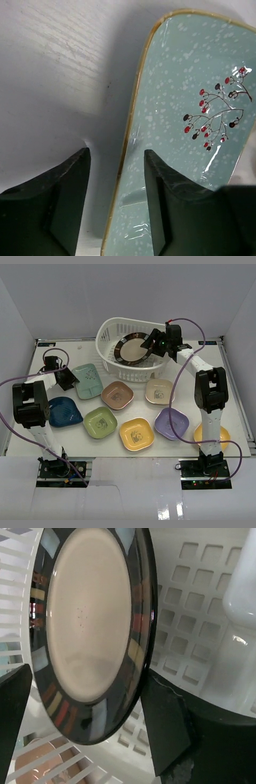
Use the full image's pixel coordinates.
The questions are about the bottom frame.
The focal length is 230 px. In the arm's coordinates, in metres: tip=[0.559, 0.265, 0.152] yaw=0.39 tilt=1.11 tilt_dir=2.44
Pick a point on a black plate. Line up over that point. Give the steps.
Black plate: at (87, 612)
Where the gripper would land: (162, 665)
Gap right in the picture ≈ -0.022 m
Gap up in the picture ≈ 0.044 m
Picture right, in the arm's axes = (cos(yaw), sin(yaw)) = (cos(0.39), sin(0.39)) = (0.925, 0.380)
Picture up, in the arm's axes = (-sin(yaw), cos(yaw)) = (-0.380, 0.925)
Move = gap right × picture right + gap up × picture up = -0.022 × (0.925, 0.380) + 0.044 × (-0.380, 0.925) = (-0.037, 0.032) m
Goal = tip + move = (0.559, 0.265) + (-0.037, 0.032) = (0.522, 0.297) m
Distance to move = √((-0.037)² + 0.032²) = 0.049 m
Lined up before the move (within 0.02 m)? 0.049 ≥ 0.02, so no
